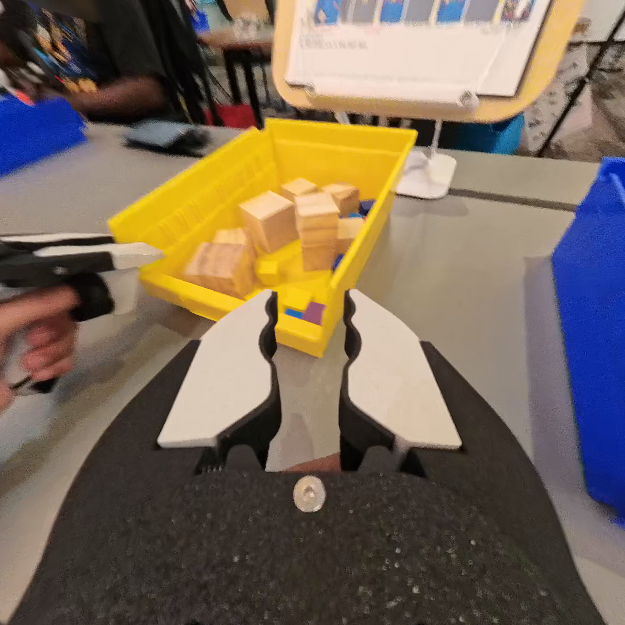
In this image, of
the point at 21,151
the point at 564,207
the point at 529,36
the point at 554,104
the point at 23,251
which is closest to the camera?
the point at 23,251

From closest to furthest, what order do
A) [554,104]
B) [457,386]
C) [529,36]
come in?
1. [457,386]
2. [529,36]
3. [554,104]

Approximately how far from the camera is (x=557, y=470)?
182mm

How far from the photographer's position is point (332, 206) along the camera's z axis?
10.39 inches

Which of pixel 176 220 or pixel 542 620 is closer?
pixel 542 620

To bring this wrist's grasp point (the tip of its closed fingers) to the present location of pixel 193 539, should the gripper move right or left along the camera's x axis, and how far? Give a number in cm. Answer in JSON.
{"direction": "left", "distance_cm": 1.9}

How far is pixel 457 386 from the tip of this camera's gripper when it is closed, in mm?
86

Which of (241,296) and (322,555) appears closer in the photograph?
(322,555)

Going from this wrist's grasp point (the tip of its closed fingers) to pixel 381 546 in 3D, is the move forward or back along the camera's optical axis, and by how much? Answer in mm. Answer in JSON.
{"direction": "back", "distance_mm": 100}

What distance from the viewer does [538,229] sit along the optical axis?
348mm

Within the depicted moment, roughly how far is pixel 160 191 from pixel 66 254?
115 millimetres

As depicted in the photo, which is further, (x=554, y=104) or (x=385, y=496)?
(x=554, y=104)

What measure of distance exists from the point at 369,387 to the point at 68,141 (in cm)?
107.6

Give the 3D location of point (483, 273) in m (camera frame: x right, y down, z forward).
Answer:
(0.199, -0.046, 0.306)

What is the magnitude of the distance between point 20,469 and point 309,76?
0.517m

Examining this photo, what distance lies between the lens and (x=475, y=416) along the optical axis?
6.8 centimetres

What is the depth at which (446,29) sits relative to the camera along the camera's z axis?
293mm

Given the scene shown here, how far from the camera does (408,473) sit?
65 mm

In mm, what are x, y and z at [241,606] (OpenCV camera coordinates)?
(-10, 42, 37)

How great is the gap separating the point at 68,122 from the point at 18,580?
1004mm

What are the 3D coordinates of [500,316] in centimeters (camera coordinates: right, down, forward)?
(19.1, 0.4, 26.6)

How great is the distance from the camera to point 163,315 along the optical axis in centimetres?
29.4

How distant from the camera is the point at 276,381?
77 millimetres

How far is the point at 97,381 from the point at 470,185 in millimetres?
569

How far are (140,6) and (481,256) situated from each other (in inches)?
55.54

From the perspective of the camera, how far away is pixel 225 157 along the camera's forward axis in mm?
323

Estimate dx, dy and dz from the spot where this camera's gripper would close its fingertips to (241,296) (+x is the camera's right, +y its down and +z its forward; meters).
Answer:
(-0.074, -0.007, 0.134)
